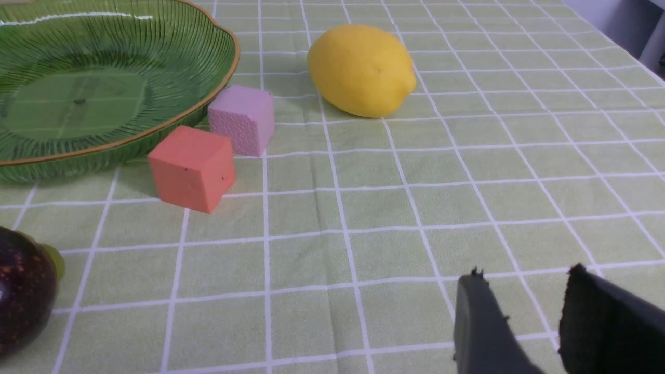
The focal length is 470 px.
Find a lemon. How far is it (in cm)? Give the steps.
Pixel: (361, 69)
Endpoints: (321, 35), (402, 103)
Apparent span = √((402 − 321)² + (103 − 35)²) = 106 px
True span ≈ 8.3 cm
Depth = focal length × true span / apparent span = 470 × 8.3 / 106 = 36.8 cm
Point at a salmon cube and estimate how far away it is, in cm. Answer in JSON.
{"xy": [191, 169], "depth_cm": 27.5}
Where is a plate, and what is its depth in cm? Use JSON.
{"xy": [156, 68], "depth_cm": 41.9}
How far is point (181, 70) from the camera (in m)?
0.408
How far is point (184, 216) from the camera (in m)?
0.296
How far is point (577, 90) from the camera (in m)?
0.451
